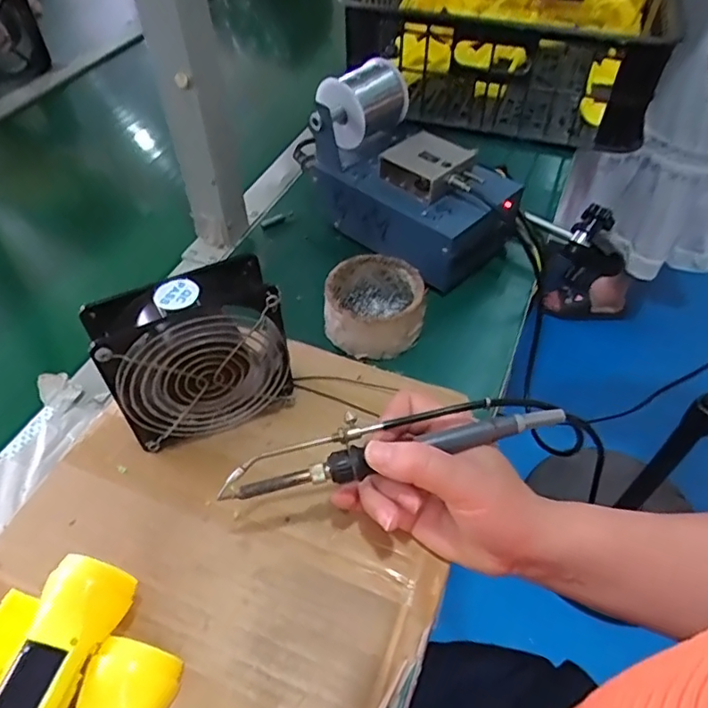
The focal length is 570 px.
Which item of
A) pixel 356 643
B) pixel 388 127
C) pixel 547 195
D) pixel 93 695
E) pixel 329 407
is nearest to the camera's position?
pixel 93 695

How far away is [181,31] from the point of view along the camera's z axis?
449 mm

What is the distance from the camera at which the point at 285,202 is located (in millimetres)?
632

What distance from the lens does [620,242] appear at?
1.297 meters

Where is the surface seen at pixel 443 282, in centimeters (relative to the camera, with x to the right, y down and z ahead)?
(8.5, -6.8, 53.8)

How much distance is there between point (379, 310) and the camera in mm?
498

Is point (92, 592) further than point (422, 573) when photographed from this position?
No

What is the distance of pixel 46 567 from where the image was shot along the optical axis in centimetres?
36.9

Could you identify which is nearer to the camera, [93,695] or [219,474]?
[93,695]

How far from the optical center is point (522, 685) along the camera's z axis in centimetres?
48.1

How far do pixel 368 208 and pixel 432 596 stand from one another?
0.359 m

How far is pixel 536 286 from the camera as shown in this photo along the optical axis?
21.27 inches

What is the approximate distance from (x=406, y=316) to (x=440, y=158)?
0.581 ft

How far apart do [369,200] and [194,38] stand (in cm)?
20.0

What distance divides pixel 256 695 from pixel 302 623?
4.5 cm

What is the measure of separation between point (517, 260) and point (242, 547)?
0.410m

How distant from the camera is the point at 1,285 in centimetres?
84.3

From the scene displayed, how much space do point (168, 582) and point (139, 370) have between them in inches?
5.37

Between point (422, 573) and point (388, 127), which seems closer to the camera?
point (422, 573)

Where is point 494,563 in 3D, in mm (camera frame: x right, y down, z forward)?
(86, 129, 350)

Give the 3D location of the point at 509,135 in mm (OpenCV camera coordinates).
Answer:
(207, -292, 760)

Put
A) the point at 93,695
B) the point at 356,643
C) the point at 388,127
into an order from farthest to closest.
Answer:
1. the point at 388,127
2. the point at 356,643
3. the point at 93,695

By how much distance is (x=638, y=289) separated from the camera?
139.6 cm
